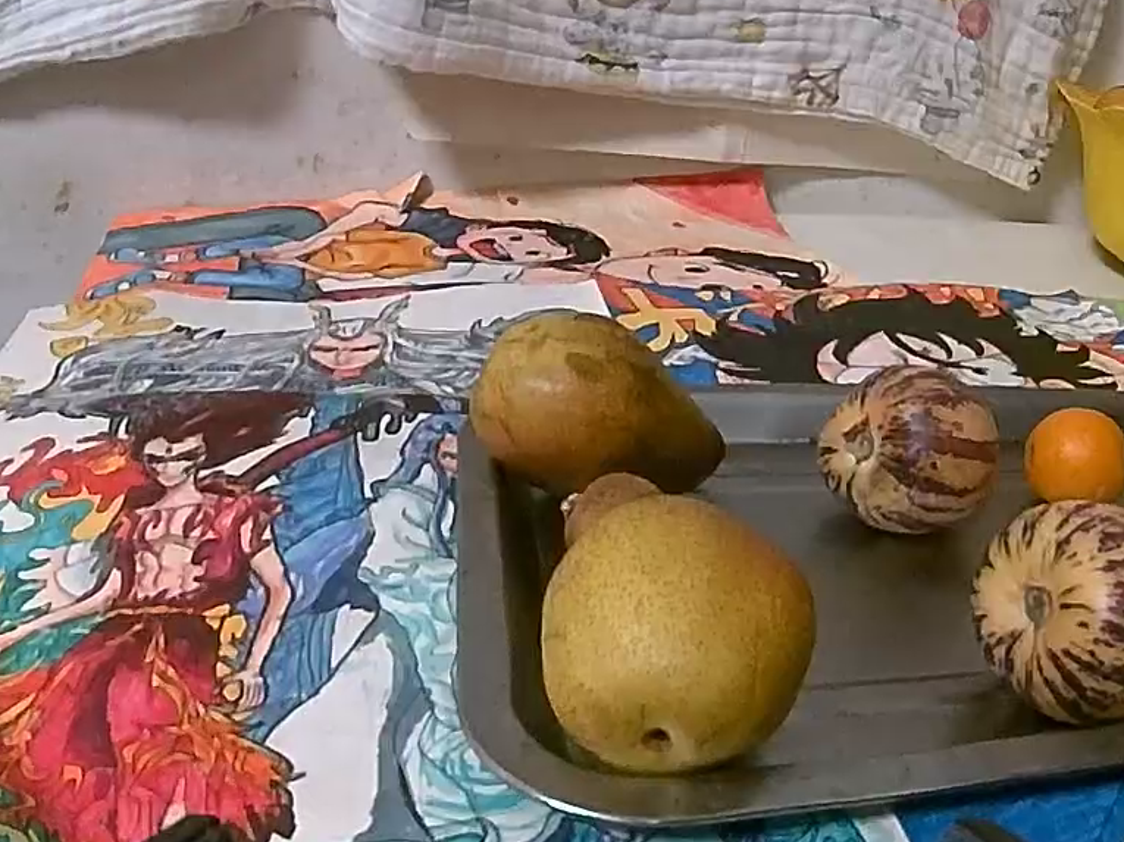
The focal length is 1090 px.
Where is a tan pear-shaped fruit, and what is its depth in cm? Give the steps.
Position in the image: (678, 620)
Edges: (599, 757), (744, 524)
Span in the image = √((744 − 599)² + (757 − 524)²) = 274 px
Actual span ≈ 5.2 cm
Depth = focal length × actual span ÷ span in the image = 1090 × 5.2 ÷ 274 = 20.7 cm
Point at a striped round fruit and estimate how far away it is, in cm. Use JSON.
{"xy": [1086, 600], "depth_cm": 21.0}
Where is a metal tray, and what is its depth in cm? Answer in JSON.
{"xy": [898, 713], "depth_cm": 24.3}
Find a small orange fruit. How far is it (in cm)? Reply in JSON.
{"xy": [1077, 454], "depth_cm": 31.5}
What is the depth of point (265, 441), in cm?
33.1
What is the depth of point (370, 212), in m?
0.573
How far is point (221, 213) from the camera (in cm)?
56.4
